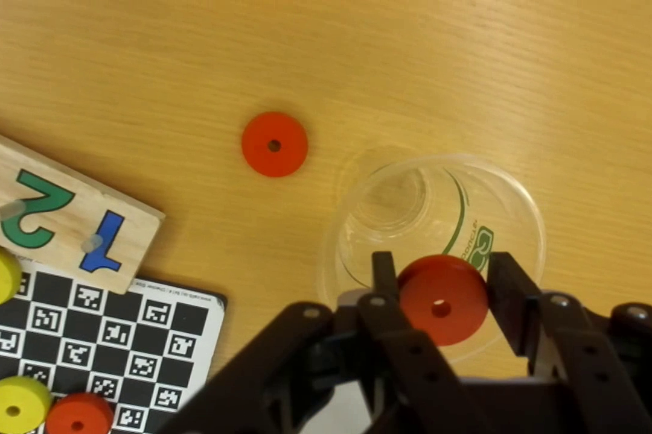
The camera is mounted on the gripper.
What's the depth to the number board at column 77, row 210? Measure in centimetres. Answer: 24.2
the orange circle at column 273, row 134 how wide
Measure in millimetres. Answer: 36
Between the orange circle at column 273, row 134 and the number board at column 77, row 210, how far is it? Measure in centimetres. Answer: 11.4
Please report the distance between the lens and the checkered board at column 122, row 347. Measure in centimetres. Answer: 28.0
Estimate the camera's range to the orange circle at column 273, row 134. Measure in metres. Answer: 0.249
